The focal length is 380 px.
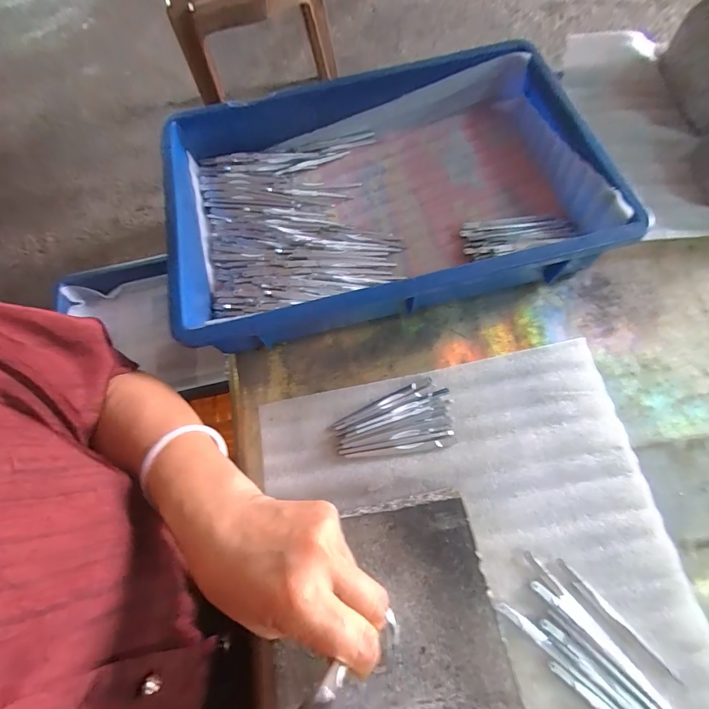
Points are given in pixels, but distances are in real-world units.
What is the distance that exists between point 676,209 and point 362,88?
0.372 metres

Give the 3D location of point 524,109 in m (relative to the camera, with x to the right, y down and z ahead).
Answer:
(0.193, -0.278, 0.427)

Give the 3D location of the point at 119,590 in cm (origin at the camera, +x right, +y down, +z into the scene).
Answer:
(-13.4, 13.4, 21.4)

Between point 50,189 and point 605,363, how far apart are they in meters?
1.826

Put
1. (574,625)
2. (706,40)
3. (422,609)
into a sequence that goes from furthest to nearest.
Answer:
(706,40), (574,625), (422,609)

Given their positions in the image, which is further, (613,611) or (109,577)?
(613,611)

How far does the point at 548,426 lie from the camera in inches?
13.32

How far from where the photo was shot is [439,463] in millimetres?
336

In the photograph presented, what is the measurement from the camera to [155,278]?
0.749 m

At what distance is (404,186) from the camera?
448 millimetres

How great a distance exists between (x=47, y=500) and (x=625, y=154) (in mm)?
615

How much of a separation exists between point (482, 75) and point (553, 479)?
459 millimetres

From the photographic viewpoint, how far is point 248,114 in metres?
0.429

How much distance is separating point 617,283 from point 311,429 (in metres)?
0.348

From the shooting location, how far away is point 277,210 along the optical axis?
1.422ft

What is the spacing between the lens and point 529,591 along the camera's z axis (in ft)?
0.966

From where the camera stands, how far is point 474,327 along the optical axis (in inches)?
15.07

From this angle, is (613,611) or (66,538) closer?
(66,538)

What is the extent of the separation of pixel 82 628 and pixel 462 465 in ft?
0.910

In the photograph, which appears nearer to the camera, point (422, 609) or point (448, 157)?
point (422, 609)

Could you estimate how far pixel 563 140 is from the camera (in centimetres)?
38.9

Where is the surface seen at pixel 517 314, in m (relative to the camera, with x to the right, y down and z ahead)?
(0.166, -0.041, 0.384)

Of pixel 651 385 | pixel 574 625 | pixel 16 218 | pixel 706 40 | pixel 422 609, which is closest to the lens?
pixel 422 609
